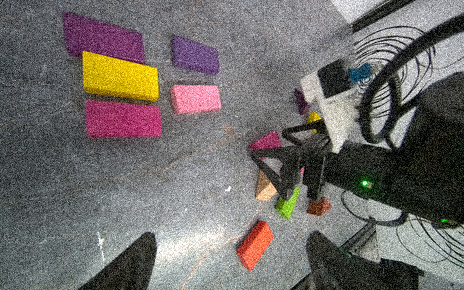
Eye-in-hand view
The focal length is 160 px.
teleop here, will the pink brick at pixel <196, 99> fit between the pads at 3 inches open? Yep
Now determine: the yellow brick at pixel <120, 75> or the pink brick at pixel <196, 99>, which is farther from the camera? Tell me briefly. The pink brick, by depth.
